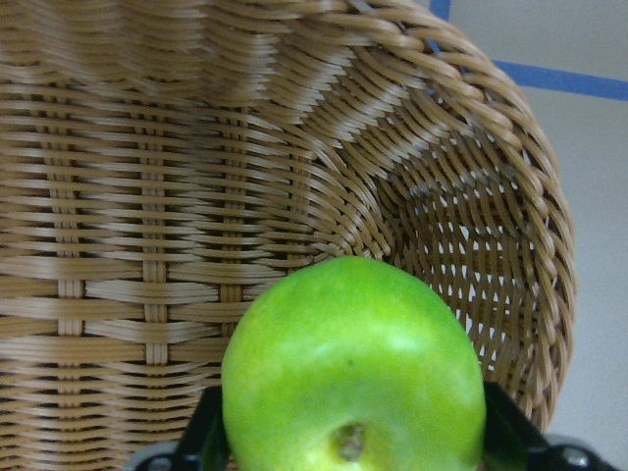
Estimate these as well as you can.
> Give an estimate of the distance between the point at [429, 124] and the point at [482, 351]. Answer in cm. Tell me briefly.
Just about 10.3 cm.
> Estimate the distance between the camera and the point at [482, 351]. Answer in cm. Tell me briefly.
The point at [482, 351] sits about 20.0 cm away.
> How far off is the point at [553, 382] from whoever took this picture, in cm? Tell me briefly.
The point at [553, 382] sits about 18.0 cm away.
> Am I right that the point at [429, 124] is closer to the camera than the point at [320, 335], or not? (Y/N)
N.
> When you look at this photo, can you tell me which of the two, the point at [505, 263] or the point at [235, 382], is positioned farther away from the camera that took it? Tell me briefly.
The more distant is the point at [505, 263].
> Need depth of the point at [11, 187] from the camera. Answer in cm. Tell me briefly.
The depth is 16.9 cm.
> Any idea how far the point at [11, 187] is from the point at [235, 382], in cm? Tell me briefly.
Straight line: 11.6 cm.
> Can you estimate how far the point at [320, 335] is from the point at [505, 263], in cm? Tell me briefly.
Around 10.3 cm, point to point.
